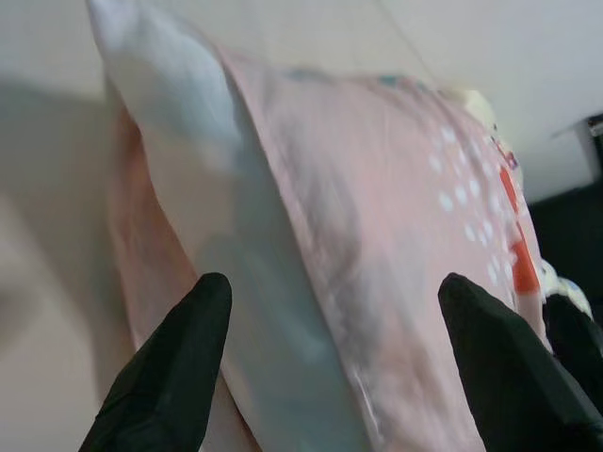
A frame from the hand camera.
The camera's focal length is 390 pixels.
Where along the depth axis is the spot at x=486, y=272, counting from the camera, in cm? Round it. Format: JSON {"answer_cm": 23}
Where along the depth axis is the spot at x=240, y=216, counting from the camera, in cm? Round it. Format: JSON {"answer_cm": 15}
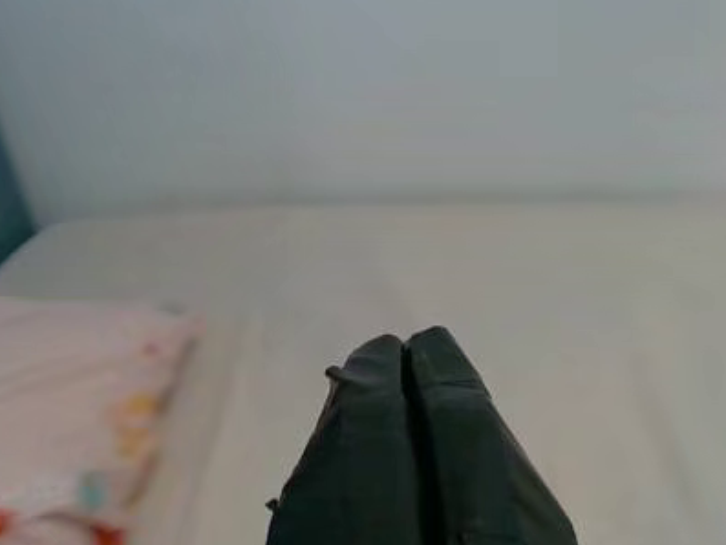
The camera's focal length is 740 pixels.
Where along the depth axis is the spot at x=85, y=277, counting from the camera, in cm? Round it. Format: JSON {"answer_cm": 86}
Where along the depth axis is the spot at x=684, y=456, counting from the camera, in cm? Round it. Format: JSON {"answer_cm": 58}
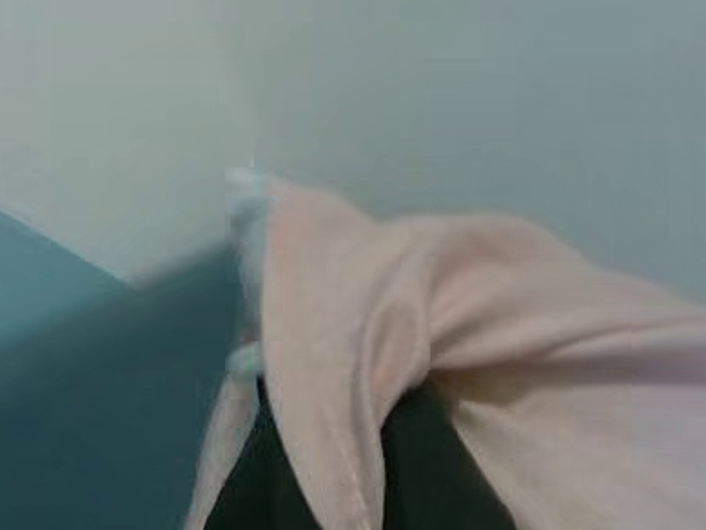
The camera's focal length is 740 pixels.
Where along the depth axis is the spot at x=532, y=451, counting from the camera, in cm? Round it. Format: JSON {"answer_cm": 11}
Where along the depth axis is the spot at x=412, y=403, counting from the camera, in cm? Round it. Format: JSON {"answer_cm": 8}
